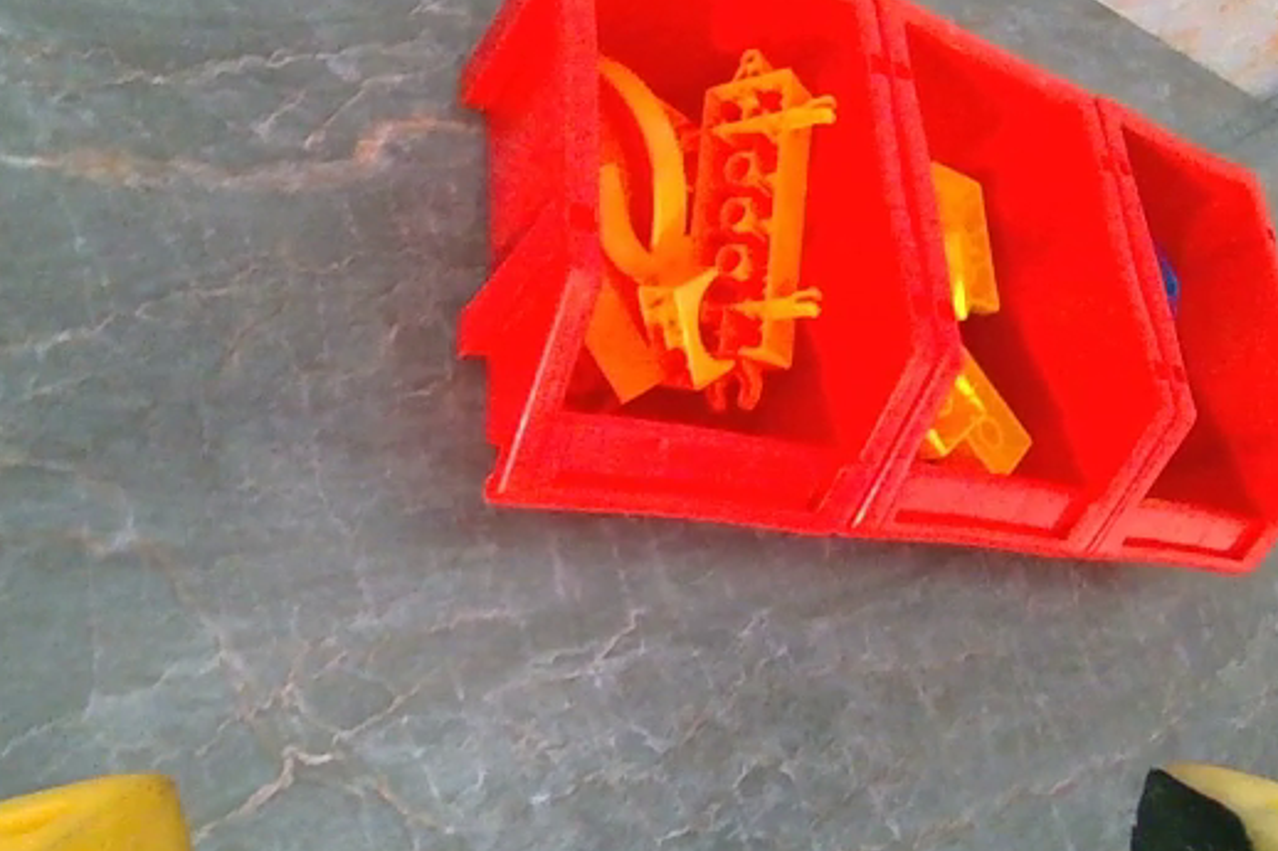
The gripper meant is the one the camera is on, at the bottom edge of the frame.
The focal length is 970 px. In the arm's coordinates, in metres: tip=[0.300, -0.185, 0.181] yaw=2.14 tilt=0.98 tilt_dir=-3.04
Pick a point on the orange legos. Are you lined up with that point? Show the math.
Orange legos: at (716, 238)
Where the gripper would land if lowered vertically: (264, 838)
Error right in the picture ≈ 0.110 m
Error up in the picture ≈ 0.183 m
Picture right, in the arm's axes = (cos(yaw), sin(yaw)) = (cos(2.14), sin(2.14)) = (-0.539, 0.842)
Picture up, in the arm's axes = (-sin(yaw), cos(yaw)) = (-0.842, -0.539)
Move = error right * picture right + error up * picture up = 0.110 * (-0.539, 0.842) + 0.183 * (-0.842, -0.539) = (-0.213, -0.006) m
Goal = tip + move = (0.300, -0.185) + (-0.213, -0.006) = (0.087, -0.191) m
Length of the move = sqrt((-0.213)^2 + (-0.006)^2) = 0.213 m
Lined up (within 0.02 m)? 0.213 >= 0.02, so no
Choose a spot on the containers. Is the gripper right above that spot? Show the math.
Containers: at (679, 472)
Where the gripper would land if lowered vertically: (264, 838)
Error right in the picture ≈ 0.091 m
Error up in the picture ≈ 0.096 m
Picture right, in the arm's axes = (cos(yaw), sin(yaw)) = (cos(2.14), sin(2.14)) = (-0.539, 0.842)
Picture up, in the arm's axes = (-sin(yaw), cos(yaw)) = (-0.842, -0.539)
Move = error right * picture right + error up * picture up = 0.091 * (-0.539, 0.842) + 0.096 * (-0.842, -0.539) = (-0.130, 0.025) m
Goal = tip + move = (0.300, -0.185) + (-0.130, 0.025) = (0.170, -0.160) m
Length of the move = sqrt((-0.130)^2 + 0.025^2) = 0.132 m
Lined up (within 0.02 m)? 0.132 >= 0.02, so no
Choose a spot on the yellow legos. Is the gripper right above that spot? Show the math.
Yellow legos: at (995, 430)
Where the gripper would land if lowered vertically: (264, 838)
Error right in the picture ≈ 0.243 m
Error up in the picture ≈ 0.146 m
Picture right, in the arm's axes = (cos(yaw), sin(yaw)) = (cos(2.14), sin(2.14)) = (-0.539, 0.842)
Picture up, in the arm's axes = (-sin(yaw), cos(yaw)) = (-0.842, -0.539)
Move = error right * picture right + error up * picture up = 0.243 * (-0.539, 0.842) + 0.146 * (-0.842, -0.539) = (-0.254, 0.126) m
Goal = tip + move = (0.300, -0.185) + (-0.254, 0.126) = (0.046, -0.059) m
Length of the move = sqrt((-0.254)^2 + 0.126^2) = 0.284 m
Lined up (within 0.02 m)? 0.284 >= 0.02, so no
